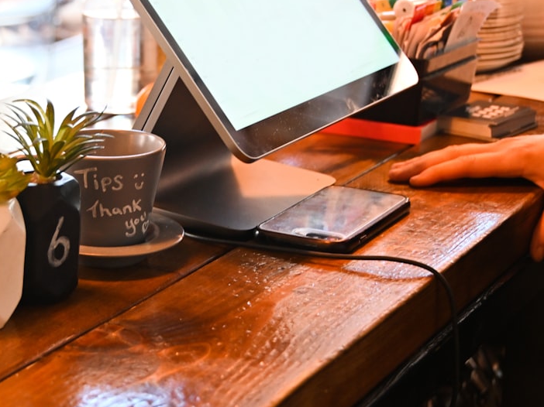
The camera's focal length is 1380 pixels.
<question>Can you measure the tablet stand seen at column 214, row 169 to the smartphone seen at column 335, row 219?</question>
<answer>0.15 m</answer>
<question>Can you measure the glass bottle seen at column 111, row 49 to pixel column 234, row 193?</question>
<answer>0.47 m</answer>
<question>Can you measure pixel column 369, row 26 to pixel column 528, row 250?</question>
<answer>0.26 m</answer>
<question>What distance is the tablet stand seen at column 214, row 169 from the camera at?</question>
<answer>1.24 m</answer>
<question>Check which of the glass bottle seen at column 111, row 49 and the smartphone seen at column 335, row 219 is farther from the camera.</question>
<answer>the glass bottle</answer>
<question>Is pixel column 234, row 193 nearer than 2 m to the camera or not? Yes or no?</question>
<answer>yes</answer>
